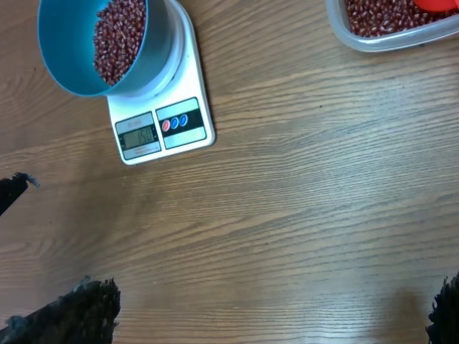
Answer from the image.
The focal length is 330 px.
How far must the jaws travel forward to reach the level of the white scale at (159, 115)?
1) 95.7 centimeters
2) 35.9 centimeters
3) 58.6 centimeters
2) 35.9 centimeters
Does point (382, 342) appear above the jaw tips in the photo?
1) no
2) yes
1) no
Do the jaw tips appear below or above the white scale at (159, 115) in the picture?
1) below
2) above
1) below
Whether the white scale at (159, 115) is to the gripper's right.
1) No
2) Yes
1) No
